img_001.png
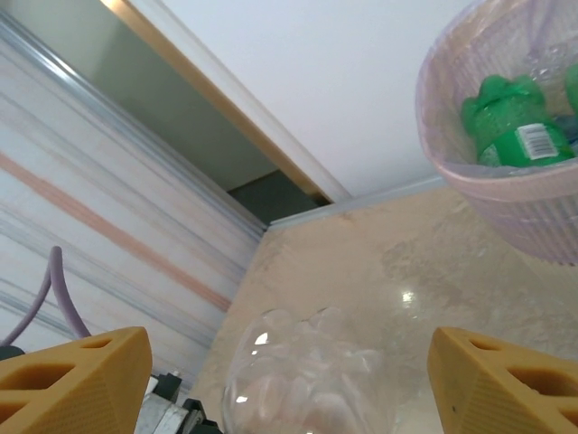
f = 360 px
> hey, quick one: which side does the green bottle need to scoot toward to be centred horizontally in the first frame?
left
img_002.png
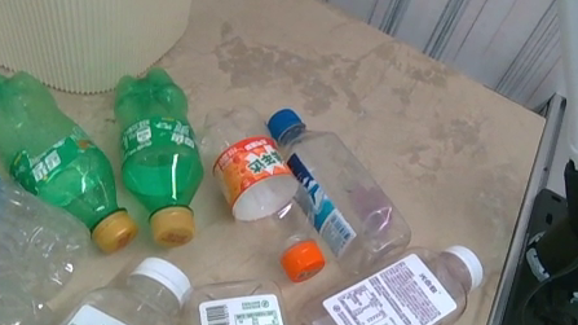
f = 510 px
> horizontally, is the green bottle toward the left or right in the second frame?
left
